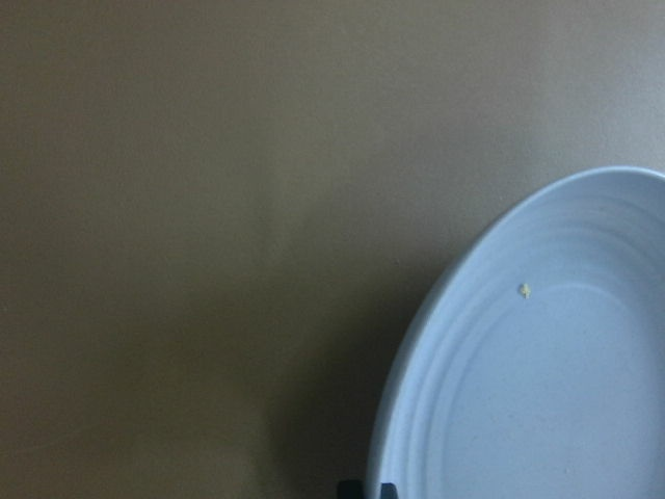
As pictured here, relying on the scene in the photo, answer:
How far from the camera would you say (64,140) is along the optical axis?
0.16 m

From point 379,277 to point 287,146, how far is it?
0.209 feet

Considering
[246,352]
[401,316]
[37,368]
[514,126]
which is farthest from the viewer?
[514,126]

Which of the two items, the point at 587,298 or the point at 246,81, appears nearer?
the point at 246,81

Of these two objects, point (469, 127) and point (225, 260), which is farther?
point (469, 127)

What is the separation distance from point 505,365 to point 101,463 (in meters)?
0.15

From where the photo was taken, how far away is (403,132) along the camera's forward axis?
204 mm

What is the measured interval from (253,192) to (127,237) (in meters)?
0.05

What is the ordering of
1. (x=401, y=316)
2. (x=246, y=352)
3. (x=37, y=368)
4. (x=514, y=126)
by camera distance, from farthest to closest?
1. (x=514, y=126)
2. (x=401, y=316)
3. (x=246, y=352)
4. (x=37, y=368)

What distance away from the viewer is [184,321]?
0.17 metres

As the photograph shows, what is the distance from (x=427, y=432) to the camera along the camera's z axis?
0.18 m

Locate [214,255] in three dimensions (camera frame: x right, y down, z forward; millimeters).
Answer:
(-43, 1, 174)

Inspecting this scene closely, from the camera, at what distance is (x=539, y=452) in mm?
208

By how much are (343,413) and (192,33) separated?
0.15m

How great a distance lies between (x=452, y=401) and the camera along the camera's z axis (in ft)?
0.61

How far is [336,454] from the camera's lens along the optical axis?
187 mm

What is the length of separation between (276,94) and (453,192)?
3.38 inches

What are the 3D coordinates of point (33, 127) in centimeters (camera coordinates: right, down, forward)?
(-9.7, -4.0, 15.6)

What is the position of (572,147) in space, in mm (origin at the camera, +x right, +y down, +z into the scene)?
(117, -52, 237)

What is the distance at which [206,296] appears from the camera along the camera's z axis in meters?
0.17

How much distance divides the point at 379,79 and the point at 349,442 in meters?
0.15

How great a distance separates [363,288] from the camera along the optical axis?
19.4 cm

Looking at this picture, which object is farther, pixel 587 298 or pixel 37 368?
pixel 587 298
